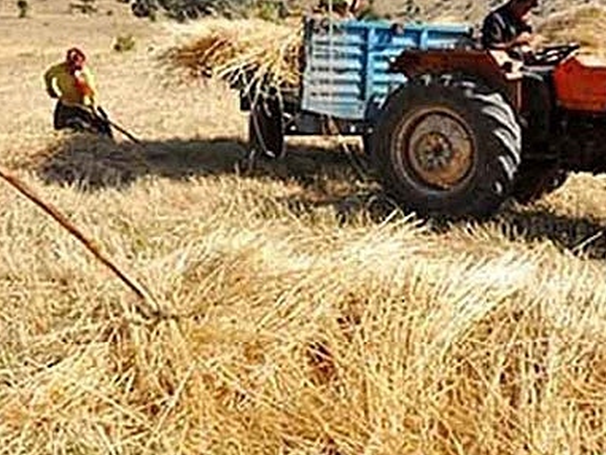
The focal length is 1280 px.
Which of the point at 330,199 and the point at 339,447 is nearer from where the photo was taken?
the point at 339,447

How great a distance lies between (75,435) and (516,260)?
2284 mm

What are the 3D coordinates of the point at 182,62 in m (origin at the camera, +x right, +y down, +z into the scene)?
(-1.00, -1.36, 10.60)

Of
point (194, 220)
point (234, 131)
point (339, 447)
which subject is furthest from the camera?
point (234, 131)

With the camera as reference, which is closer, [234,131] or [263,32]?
[263,32]

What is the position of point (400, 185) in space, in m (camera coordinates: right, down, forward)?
(0.64, -0.28, 8.51)

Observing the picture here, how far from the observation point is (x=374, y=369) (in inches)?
181

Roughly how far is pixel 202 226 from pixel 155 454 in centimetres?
258

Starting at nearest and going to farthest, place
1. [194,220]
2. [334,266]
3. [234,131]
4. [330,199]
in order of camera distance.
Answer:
[334,266], [194,220], [330,199], [234,131]

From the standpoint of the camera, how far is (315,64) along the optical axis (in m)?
9.67

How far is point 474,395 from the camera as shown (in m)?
4.56

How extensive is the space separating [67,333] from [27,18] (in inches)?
2046

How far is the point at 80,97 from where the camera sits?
457 inches

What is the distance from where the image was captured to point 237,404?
179 inches

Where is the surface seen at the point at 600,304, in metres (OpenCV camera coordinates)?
(1.12, 0.29, 4.95)

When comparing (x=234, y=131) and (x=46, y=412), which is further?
(x=234, y=131)

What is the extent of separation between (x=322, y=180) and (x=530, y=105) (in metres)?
2.18

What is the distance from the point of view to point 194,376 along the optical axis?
15.2 ft

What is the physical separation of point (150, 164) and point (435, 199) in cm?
309

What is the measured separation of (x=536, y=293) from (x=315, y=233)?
7.58 feet

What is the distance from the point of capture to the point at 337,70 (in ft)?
31.7

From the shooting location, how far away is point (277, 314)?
4928mm

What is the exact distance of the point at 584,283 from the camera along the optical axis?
514 cm
